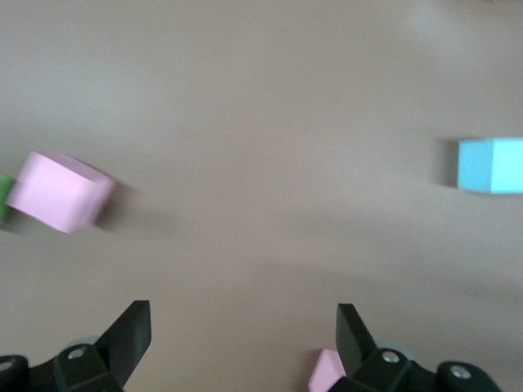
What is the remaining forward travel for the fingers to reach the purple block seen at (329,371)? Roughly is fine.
23 centimetres
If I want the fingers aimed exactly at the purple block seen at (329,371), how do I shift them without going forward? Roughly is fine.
Right: 9 centimetres; down: 18 centimetres
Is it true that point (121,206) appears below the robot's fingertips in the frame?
No
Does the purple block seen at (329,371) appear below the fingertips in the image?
Yes
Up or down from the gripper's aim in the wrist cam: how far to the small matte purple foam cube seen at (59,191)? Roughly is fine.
Up: 6 centimetres
